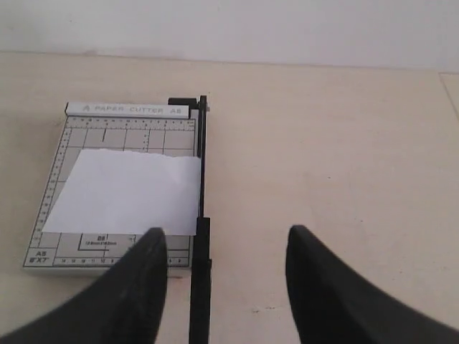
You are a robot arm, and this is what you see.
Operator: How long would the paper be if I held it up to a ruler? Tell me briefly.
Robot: Somewhere around 160 mm.
